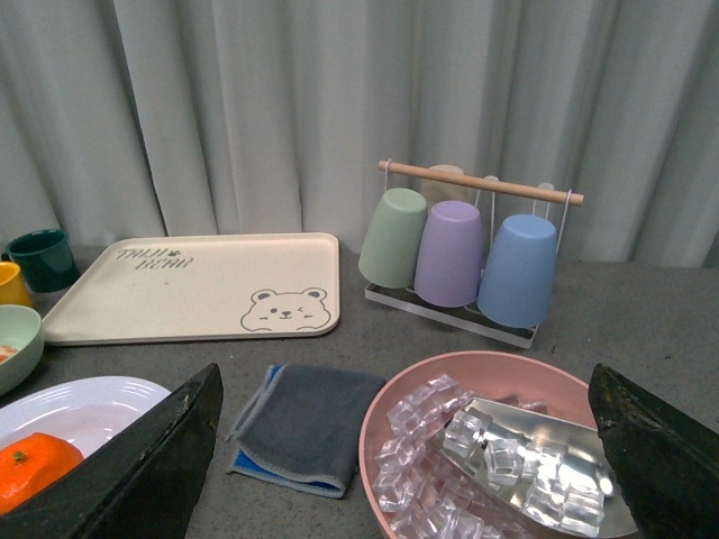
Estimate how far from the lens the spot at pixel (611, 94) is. 64.1 cm
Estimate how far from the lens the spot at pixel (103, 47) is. 59.8 cm
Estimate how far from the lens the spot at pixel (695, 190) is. 66.7 cm
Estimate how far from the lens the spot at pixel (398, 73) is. 61.2 cm
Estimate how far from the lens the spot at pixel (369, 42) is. 57.7 cm
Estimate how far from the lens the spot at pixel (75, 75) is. 60.7 cm
